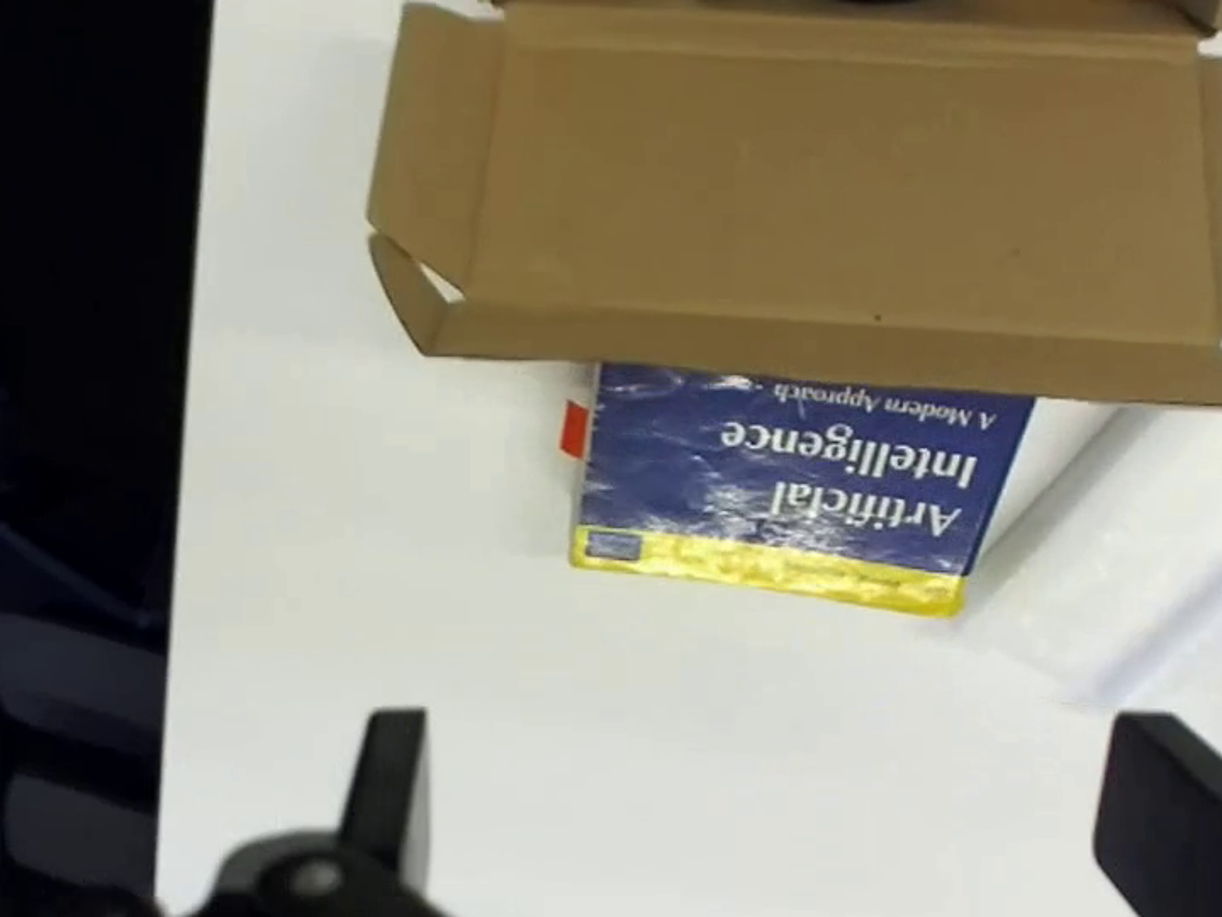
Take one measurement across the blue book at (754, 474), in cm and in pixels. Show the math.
True size: about 18.0 cm
Edge pixels: (587, 451), (994, 508)
Size in the image = sqrt((994 - 587)^2 + (508 - 451)^2) = 411 px
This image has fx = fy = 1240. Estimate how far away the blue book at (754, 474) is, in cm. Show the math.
Distance = focal length * true size / size in the image = 1240 * 18.0 / 411 = 54.3 cm
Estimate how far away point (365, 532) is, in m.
0.64
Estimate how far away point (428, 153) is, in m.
0.42
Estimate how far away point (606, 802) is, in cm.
73.0
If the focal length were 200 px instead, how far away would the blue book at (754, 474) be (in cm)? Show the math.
Distance = focal length * true size / size in the image = 200 * 18.0 / 411 = 8.8 cm
